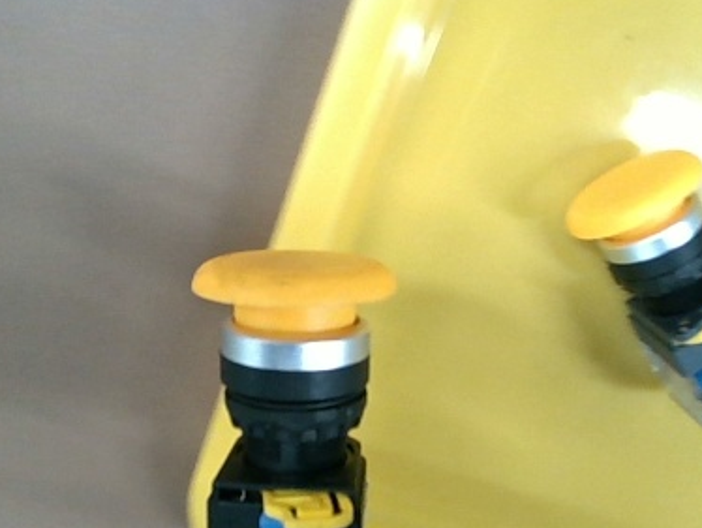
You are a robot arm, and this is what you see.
1. Estimate, in the real 3D scene, the distance from the yellow-capped button at (x=289, y=354) to the point at (x=532, y=406). (Unit: centimeters) Roughly is fine.
14 centimeters
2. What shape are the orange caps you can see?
Rounded, like mushroom tops
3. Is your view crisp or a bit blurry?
A bit blurry
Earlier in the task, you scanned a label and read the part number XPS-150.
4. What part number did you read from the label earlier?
XPS-150
5. is the camera less than 29 centimeters away from the point at (x=492, y=2)
Yep
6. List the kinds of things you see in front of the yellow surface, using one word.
Buttons
